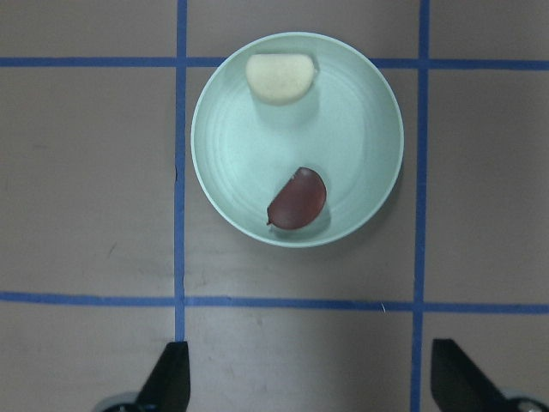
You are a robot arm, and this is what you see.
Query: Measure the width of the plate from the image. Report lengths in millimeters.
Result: ~200 millimeters.
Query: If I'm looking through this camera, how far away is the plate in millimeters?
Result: ~394 millimeters.
